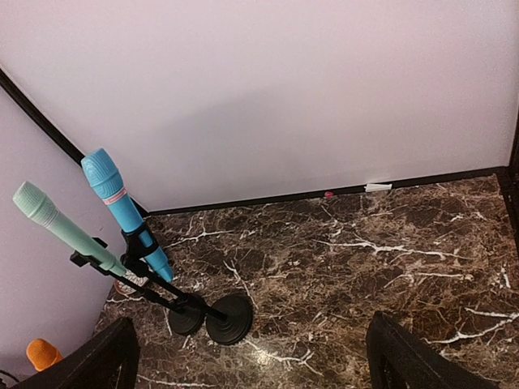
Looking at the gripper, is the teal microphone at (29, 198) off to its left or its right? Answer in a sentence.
The lateral correction needed for the teal microphone at (29, 198) is to the left.
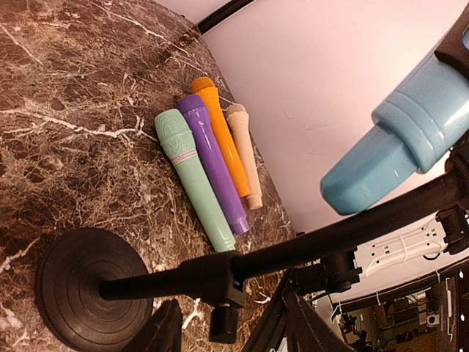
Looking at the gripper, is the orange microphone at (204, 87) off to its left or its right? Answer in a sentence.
The lateral correction needed for the orange microphone at (204, 87) is to the left.
